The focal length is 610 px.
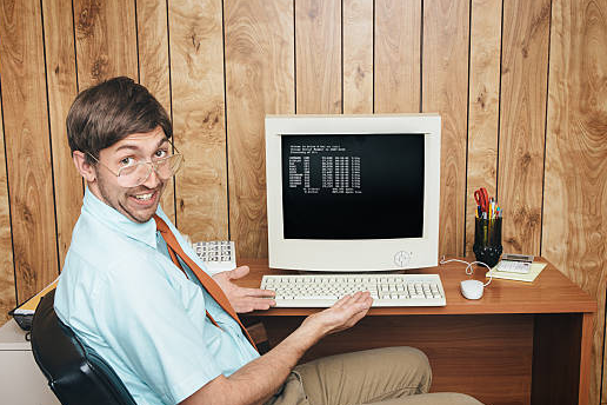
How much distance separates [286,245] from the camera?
6.32 ft

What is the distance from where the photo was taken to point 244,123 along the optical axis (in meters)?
2.20

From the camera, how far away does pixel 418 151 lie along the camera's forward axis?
73.7 inches

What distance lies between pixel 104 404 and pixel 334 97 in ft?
4.58

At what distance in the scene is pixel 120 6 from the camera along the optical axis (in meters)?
2.15

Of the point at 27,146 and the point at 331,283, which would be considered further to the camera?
the point at 27,146

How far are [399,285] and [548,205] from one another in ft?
2.52

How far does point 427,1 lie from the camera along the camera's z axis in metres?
2.10

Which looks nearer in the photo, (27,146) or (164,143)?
(164,143)

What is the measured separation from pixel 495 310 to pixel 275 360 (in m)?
0.70

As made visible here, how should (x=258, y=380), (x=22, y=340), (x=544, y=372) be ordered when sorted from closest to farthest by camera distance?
(x=258, y=380)
(x=22, y=340)
(x=544, y=372)

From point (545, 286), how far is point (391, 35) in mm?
986

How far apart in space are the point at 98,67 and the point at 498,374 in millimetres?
1842

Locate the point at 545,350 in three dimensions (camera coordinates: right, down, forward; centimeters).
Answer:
(83, 51, 206)

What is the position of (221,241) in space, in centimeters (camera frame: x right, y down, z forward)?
(-28, 14, 211)

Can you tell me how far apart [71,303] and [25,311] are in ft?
2.15

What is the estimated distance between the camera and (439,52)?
6.99 feet

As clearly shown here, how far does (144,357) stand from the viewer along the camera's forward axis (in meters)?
1.17

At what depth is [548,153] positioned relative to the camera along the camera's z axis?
2.17 m

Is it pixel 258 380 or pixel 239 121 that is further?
pixel 239 121

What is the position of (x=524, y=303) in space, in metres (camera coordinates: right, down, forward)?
(0.63, 0.29, 1.72)

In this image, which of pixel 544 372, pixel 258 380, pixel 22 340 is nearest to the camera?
pixel 258 380

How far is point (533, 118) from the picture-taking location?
2.16 meters
